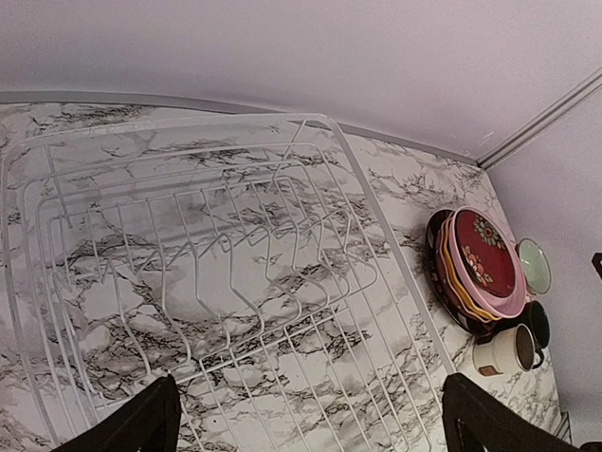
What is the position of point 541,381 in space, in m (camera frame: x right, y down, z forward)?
(0.538, 0.345, 0.516)

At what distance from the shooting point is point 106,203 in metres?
0.290

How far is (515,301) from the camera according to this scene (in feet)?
1.403

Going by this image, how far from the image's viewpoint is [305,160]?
0.446 meters

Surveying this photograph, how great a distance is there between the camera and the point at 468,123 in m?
0.620

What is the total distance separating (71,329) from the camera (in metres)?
0.224

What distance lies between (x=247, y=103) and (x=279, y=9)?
16.0cm

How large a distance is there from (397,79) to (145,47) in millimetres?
381

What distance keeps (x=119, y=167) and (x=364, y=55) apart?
36.0cm

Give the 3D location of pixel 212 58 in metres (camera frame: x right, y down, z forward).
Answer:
(-0.115, -0.218, 0.368)

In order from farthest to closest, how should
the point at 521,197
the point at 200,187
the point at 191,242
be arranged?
the point at 521,197, the point at 200,187, the point at 191,242

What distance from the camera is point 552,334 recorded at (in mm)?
589

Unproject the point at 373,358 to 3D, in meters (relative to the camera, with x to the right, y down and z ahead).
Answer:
(0.086, 0.158, 0.354)

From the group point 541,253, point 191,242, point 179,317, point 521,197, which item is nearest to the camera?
point 179,317

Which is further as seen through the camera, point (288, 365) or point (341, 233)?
point (341, 233)

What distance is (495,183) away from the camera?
763 mm

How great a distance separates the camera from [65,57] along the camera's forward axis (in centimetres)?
28.5

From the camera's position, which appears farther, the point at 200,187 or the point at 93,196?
the point at 200,187

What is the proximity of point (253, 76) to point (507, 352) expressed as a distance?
1.784 ft

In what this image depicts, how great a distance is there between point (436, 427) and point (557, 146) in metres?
0.708

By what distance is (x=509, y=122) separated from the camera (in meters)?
0.641

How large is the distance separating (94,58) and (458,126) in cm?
68.4

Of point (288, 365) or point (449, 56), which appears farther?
point (449, 56)
